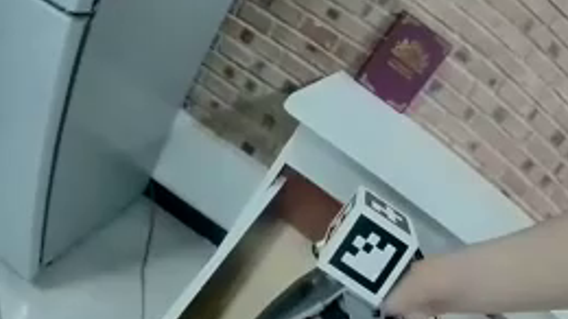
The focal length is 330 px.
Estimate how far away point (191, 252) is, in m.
1.111
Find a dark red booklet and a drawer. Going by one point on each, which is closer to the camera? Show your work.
Dark red booklet: pixel (398, 60), depth ~ 81.1 cm
Drawer: pixel (226, 278), depth ~ 48.7 cm
Depths: 48.7 < 81.1
Closer: drawer
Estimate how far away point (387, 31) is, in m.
0.807
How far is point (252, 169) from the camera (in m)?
1.097
